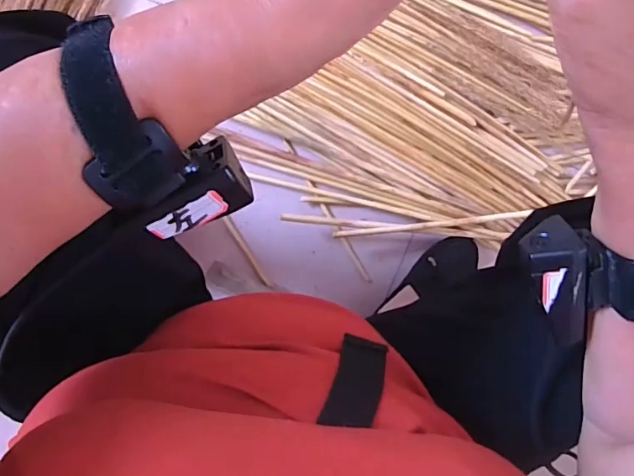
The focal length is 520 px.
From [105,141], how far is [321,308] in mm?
245

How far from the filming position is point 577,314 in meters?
0.254

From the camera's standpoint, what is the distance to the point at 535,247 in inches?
9.65

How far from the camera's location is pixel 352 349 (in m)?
0.337

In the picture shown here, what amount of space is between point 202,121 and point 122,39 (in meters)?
0.043

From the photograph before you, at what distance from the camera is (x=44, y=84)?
16.1 centimetres

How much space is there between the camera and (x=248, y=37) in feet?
0.549

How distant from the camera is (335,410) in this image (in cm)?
28.2

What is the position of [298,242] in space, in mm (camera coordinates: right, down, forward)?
(-23, 6, 662)

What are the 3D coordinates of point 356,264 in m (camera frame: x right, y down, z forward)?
(0.050, 0.035, 0.669)

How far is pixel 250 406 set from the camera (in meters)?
0.266

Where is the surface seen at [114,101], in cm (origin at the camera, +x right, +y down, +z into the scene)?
(-7.2, -4.7, 16.7)

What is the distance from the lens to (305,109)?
60.6cm

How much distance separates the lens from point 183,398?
0.255 m

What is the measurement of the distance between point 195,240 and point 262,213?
0.316 feet
